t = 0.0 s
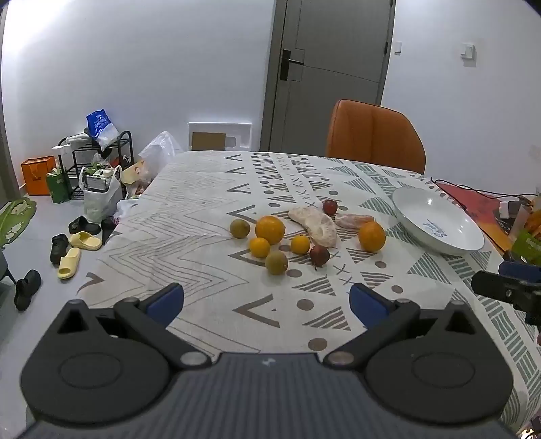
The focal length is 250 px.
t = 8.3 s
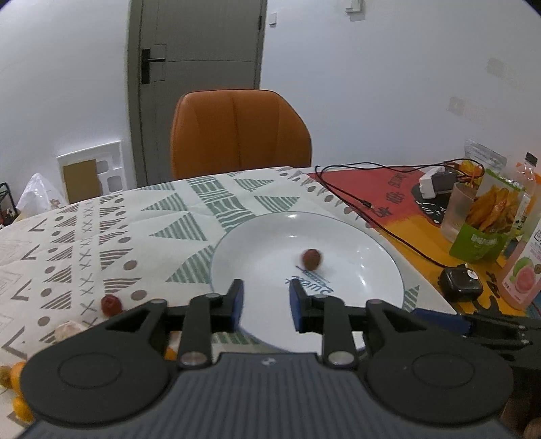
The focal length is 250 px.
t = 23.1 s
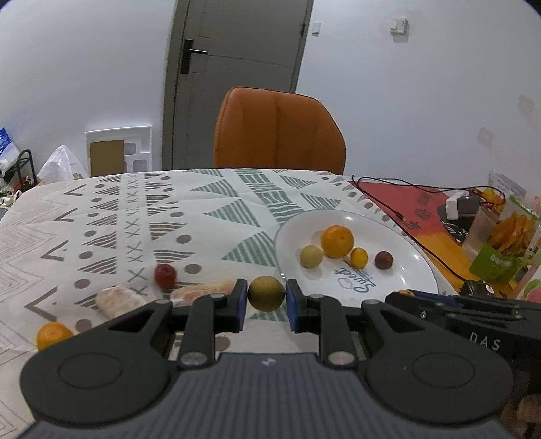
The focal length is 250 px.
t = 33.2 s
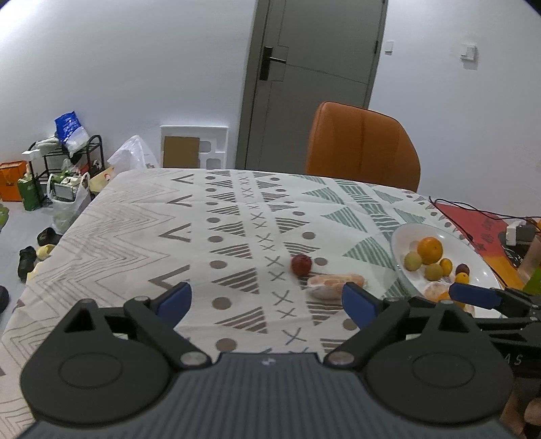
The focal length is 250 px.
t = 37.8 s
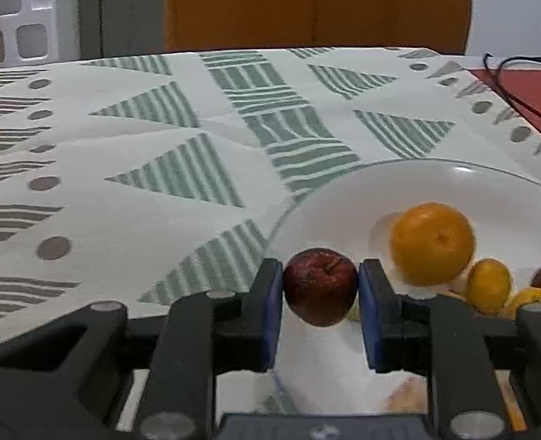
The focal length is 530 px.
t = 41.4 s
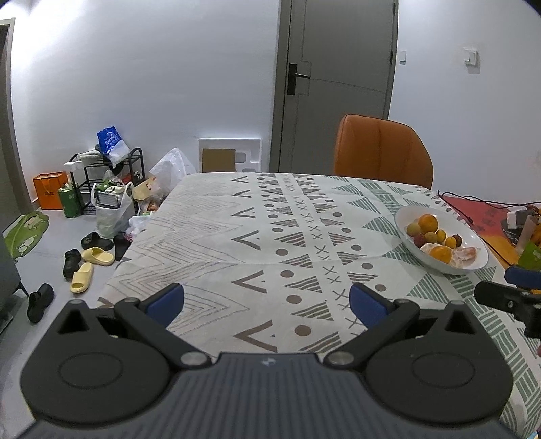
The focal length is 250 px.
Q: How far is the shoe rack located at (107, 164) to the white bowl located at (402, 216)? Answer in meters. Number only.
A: 1.905
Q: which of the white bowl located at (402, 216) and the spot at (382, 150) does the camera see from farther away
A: spot at (382, 150)
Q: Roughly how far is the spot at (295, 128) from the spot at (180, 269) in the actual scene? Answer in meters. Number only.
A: 1.615
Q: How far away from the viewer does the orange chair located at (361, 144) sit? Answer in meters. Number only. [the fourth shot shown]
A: 0.791
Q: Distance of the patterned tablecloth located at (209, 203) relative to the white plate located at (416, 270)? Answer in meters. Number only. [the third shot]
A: 0.309
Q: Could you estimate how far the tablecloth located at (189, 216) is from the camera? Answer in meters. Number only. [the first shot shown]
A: 0.353
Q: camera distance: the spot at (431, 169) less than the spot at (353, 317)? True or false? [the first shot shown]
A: False
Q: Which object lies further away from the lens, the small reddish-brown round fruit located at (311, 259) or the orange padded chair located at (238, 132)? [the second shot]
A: orange padded chair
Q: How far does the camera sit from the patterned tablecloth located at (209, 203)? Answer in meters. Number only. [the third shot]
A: 0.373
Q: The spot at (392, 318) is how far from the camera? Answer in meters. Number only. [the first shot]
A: 0.077
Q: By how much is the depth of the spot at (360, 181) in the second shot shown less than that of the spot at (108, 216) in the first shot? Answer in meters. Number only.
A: 0.919
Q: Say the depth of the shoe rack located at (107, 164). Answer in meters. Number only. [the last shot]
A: 1.571
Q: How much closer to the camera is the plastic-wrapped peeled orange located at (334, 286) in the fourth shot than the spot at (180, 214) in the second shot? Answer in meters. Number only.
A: 0.120
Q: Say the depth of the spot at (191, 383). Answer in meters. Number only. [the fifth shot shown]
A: 0.076
